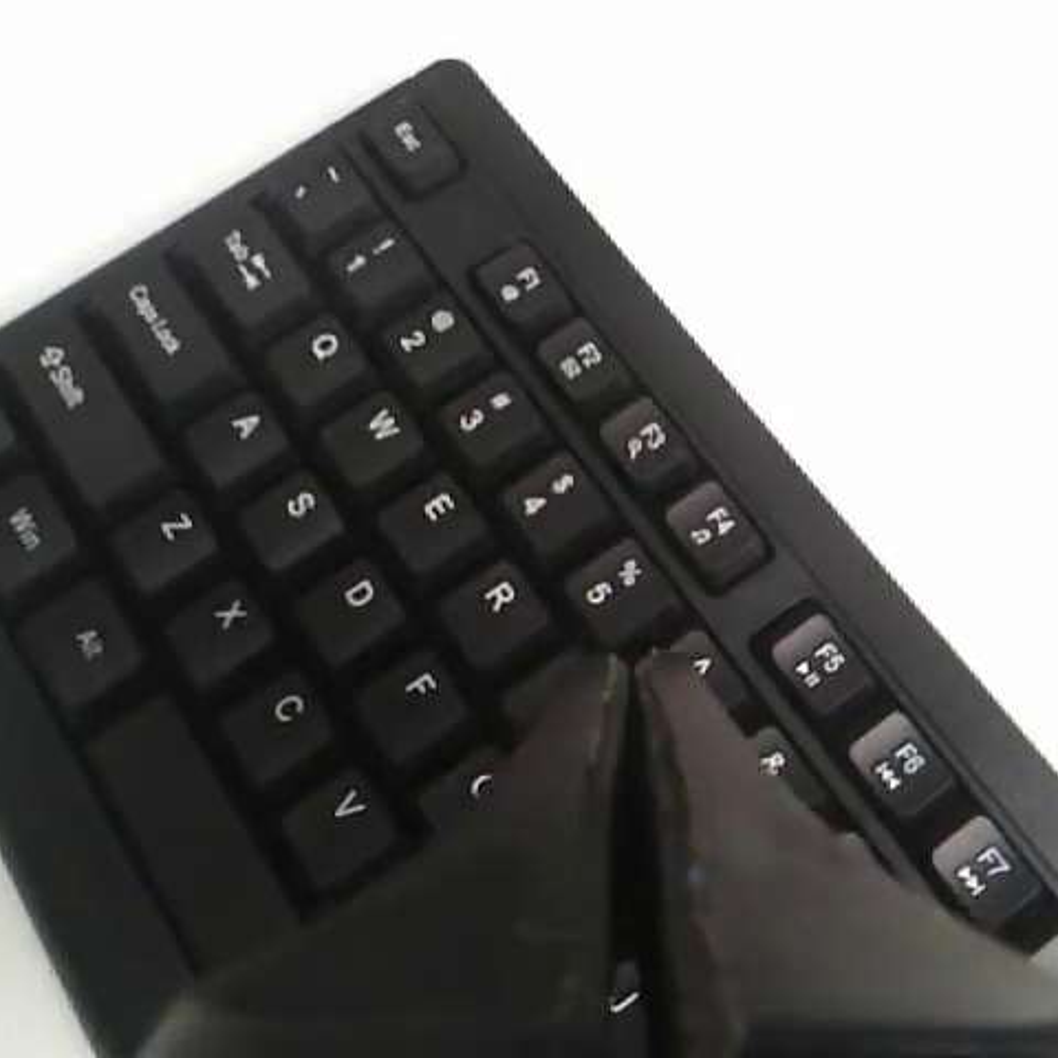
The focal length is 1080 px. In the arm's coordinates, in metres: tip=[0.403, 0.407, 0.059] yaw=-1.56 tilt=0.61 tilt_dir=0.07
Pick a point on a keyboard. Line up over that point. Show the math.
Keyboard: pixel (276, 505)
Going straight down, the gripper lands at: (630, 781)
Offset right in the image ≈ -0.061 m
Offset up in the image ≈ 0.044 m
Image right, in the arm's axes = (cos(yaw), sin(yaw)) = (cos(-1.56), sin(-1.56)) = (0.011, -1.000)
Image up, in the arm's axes = (-sin(yaw), cos(yaw)) = (1.000, 0.011)
Move = offset right × image right + offset up × image up = -0.061 × (0.011, -1.000) + 0.044 × (1.000, 0.011) = (0.043, 0.061) m
Goal = tip + move = (0.403, 0.407) + (0.043, 0.061) = (0.446, 0.468) m
Length of the move = √(0.043² + 0.061²) = 0.075 m
Lined up to begin with (within 0.02 m)? 0.075 ≥ 0.02, so no
